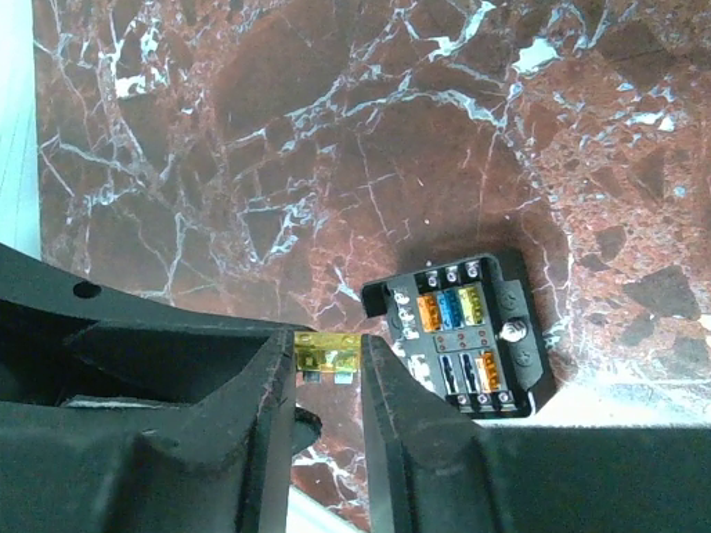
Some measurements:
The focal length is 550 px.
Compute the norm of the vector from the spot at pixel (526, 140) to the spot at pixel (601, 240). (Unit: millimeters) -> 62 millimeters
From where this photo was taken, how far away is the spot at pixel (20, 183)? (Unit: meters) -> 0.640 meters
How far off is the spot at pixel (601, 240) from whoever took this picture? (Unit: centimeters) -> 26.4 centimeters
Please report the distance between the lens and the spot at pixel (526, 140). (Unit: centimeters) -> 28.0 centimeters
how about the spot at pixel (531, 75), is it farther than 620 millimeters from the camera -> No
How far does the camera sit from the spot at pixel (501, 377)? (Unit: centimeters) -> 27.7 centimeters
